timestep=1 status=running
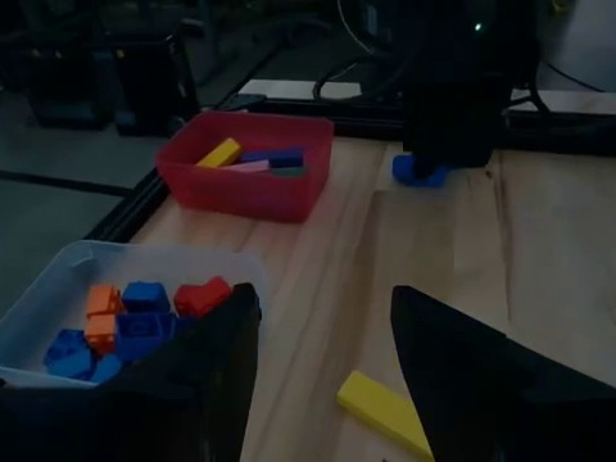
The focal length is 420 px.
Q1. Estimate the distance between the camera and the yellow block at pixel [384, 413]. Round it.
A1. Approximately 11 inches

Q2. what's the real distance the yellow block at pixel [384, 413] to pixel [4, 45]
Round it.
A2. Approximately 137 inches

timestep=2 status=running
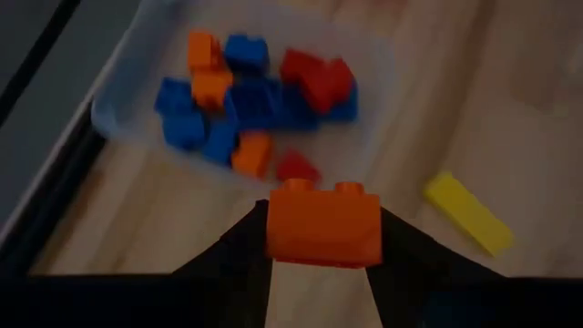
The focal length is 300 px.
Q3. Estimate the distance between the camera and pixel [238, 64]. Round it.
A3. Approximately 10 inches

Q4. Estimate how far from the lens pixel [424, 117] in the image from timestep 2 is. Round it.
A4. Approximately 10 inches

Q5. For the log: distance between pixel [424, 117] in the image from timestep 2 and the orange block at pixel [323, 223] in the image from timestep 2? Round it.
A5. Approximately 8 inches

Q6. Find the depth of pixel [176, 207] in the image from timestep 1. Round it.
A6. Approximately 20 inches

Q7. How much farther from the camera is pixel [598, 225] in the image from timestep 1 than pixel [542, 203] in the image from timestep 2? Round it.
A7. 7 inches

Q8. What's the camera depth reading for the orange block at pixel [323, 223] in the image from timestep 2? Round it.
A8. Approximately 3 inches

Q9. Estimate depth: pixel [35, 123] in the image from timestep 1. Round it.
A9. Approximately 111 inches

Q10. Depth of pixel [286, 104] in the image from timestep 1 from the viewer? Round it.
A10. Approximately 26 inches

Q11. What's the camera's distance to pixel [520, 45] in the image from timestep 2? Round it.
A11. Approximately 10 inches

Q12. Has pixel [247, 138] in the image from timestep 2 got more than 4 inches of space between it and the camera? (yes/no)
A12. Yes

